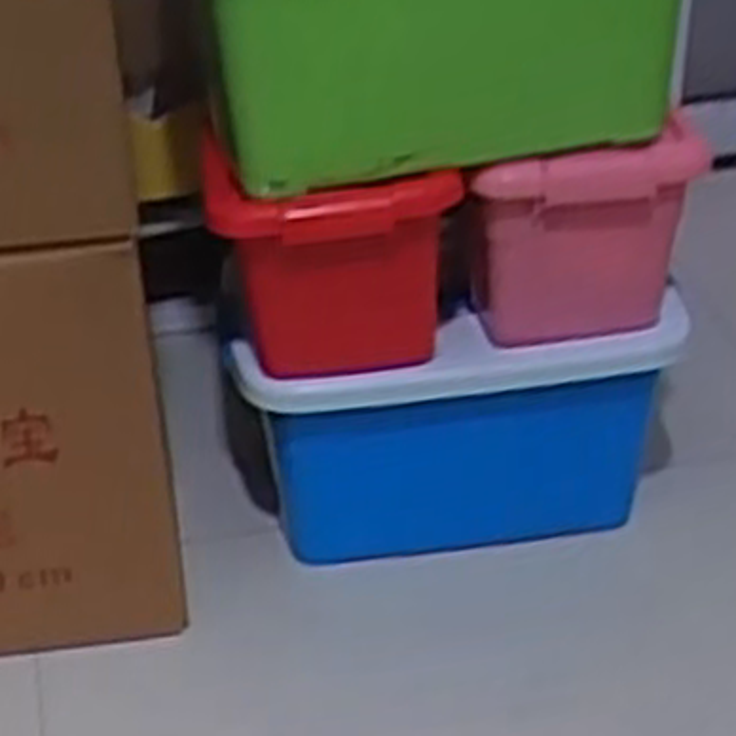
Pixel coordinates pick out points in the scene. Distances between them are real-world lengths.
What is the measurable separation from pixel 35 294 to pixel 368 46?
1.020 feet

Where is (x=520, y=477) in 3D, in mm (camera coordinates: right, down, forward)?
(142, 103, 1412)

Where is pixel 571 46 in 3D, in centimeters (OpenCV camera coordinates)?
(16.0, -25.4, 123.9)

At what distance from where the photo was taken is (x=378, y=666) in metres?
1.41

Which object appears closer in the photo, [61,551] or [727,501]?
[61,551]

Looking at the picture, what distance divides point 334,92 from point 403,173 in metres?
0.10

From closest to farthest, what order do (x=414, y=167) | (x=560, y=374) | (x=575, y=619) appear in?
1. (x=414, y=167)
2. (x=560, y=374)
3. (x=575, y=619)

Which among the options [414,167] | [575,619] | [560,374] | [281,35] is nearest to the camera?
[281,35]

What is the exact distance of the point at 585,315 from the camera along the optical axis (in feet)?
4.29

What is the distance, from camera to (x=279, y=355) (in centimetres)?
125.6

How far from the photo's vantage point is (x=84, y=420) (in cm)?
123.0

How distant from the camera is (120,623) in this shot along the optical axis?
1324 millimetres

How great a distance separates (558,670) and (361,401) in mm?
370

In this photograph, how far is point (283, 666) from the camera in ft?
4.54

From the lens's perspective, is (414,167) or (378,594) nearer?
(414,167)

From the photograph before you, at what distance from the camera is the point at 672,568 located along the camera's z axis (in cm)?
151.4

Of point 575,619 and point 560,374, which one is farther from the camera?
point 575,619

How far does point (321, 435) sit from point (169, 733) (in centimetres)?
32.2

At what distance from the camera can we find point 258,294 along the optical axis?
1191 millimetres

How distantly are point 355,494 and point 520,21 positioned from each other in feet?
1.45

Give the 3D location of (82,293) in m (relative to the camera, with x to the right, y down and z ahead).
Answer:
(-0.222, -0.059, 1.159)

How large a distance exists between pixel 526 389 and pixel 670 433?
0.833ft

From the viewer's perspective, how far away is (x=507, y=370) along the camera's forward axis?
1.32 m
